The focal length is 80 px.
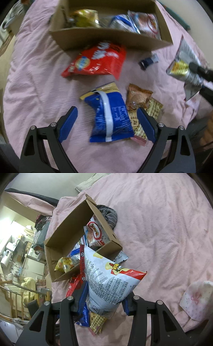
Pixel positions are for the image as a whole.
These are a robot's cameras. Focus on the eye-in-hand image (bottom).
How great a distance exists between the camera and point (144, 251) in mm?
196

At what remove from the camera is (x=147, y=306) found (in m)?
0.063

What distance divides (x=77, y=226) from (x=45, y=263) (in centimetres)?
284.1

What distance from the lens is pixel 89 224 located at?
0.225m

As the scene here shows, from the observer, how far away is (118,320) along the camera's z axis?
0.538 ft

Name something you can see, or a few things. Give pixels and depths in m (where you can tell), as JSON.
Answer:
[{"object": "white chip bag", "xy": [110, 278], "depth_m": 0.074}, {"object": "pink blanket", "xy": [166, 226], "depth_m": 0.161}, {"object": "yellow bag", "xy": [64, 264], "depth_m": 0.280}, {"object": "blue-white bag", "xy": [76, 255], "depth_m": 0.263}, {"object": "white patterned cloth", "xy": [197, 296]}, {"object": "red-white bag", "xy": [94, 233], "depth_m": 0.231}]

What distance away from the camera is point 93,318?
0.204m

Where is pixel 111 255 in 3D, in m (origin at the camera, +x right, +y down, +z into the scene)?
(0.027, -0.020, 0.258)

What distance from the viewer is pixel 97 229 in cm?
21.2

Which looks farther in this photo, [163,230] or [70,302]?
[163,230]

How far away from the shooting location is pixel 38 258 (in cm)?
85.6

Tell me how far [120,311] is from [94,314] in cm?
8.6

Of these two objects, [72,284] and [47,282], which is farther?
[47,282]

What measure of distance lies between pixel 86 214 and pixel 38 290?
90.82 inches

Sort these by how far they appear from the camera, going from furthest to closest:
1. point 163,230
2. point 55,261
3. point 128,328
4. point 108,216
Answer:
point 55,261
point 108,216
point 163,230
point 128,328

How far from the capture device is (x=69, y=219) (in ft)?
0.844

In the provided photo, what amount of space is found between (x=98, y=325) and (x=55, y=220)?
0.891 m

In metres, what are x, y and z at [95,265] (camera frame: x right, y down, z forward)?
(-0.009, 0.004, 0.092)
